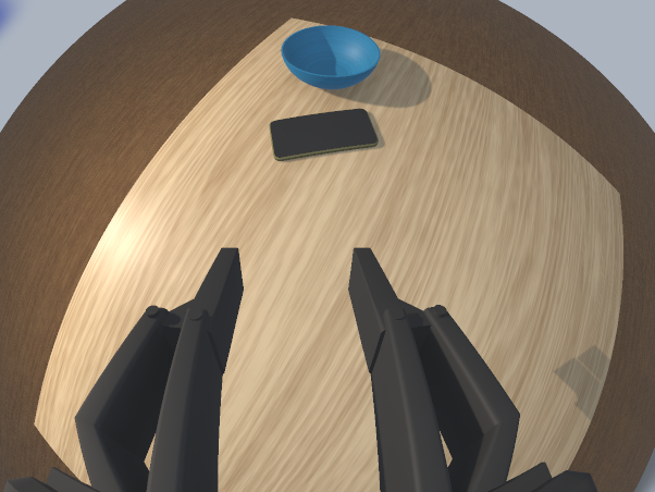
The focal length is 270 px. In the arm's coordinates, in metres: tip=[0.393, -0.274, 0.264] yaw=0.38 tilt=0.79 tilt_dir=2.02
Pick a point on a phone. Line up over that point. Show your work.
Phone: pixel (321, 134)
Spot straight below the gripper: (308, 299)
Offset right in the picture ≈ 0.023 m
Offset up in the picture ≈ 0.233 m
Picture right, in the arm's axes = (cos(yaw), sin(yaw)) = (cos(0.38), sin(0.38)) = (0.929, 0.371)
Picture up, in the arm's axes = (-sin(yaw), cos(yaw)) = (-0.371, 0.929)
Move = offset right · picture right + offset up · picture up = 0.023 · (0.929, 0.371) + 0.233 · (-0.371, 0.929) = (-0.065, 0.225) m
Target = tip + move = (0.393, -0.274) + (-0.065, 0.225) = (0.328, -0.049) m
Length of the move = √((-0.065)² + 0.225²) = 0.234 m
Lined up already (within 0.02 m)? 0.234 ≥ 0.02, so no
